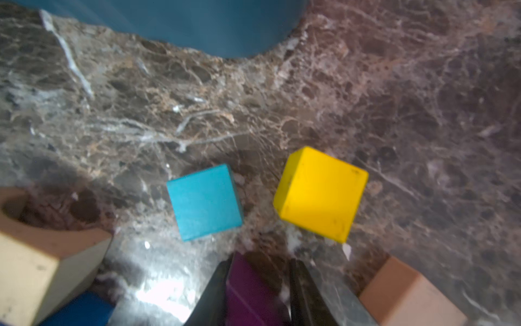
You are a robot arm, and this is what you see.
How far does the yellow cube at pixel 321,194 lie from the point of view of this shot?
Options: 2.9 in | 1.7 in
2.9 in
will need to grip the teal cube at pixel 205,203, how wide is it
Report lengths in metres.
0.031 m
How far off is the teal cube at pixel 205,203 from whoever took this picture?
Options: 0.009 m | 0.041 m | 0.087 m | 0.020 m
0.087 m
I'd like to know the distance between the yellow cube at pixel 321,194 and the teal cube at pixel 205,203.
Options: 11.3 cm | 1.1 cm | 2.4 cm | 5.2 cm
5.2 cm
